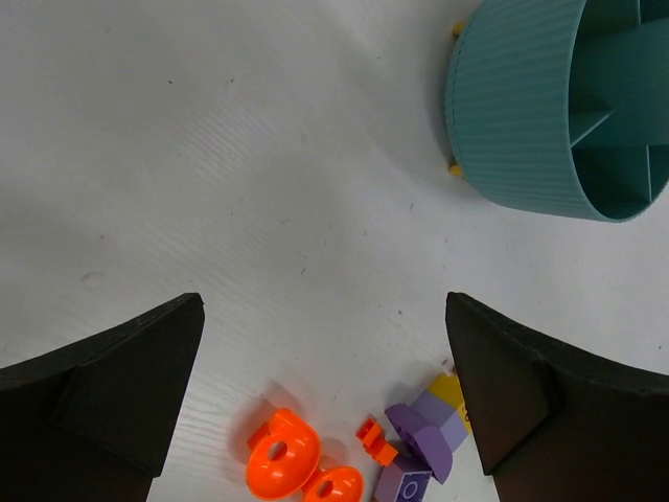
- Would a sideways shift to the camera's right take the gripper toward or away from the purple brick at <429, 405>?
= toward
- Were the orange-red round lego at <282, 464> and the purple brick at <429, 405> swapped, would the camera then see the purple brick at <429, 405> to the right or left of the orange-red round lego at <282, 464>?
= left
